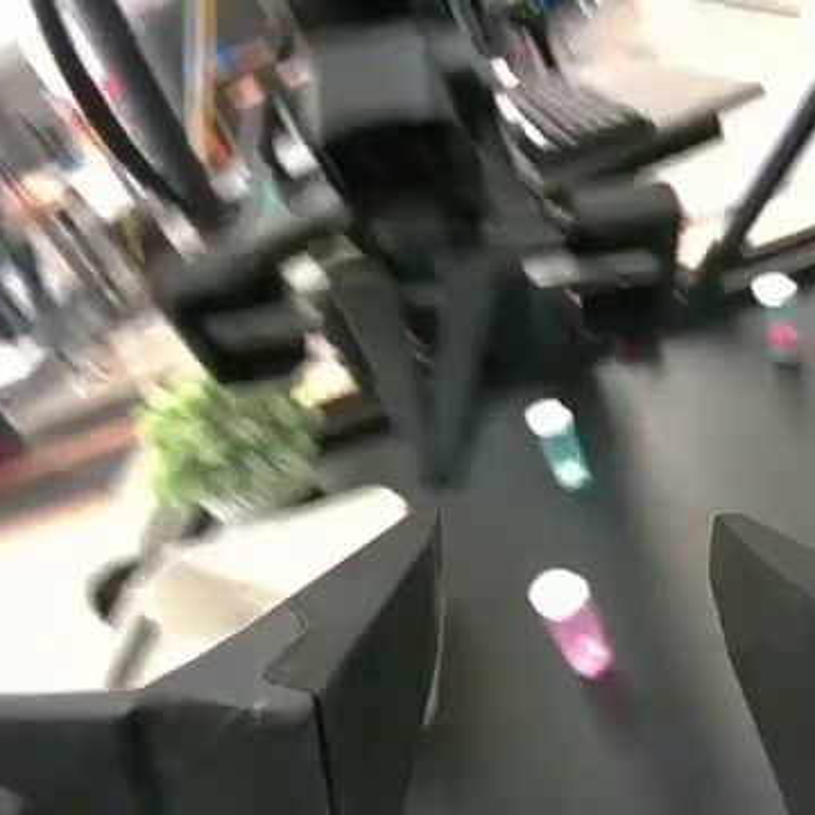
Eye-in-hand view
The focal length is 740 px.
For the fingertips to be even with the pinkish bottle @ <569, 623>, the arm must advance 0.224 m.
In the tool frame, the up-or-down offset from the tool line to the pinkish bottle @ <569, 623> is 0.176 m down.
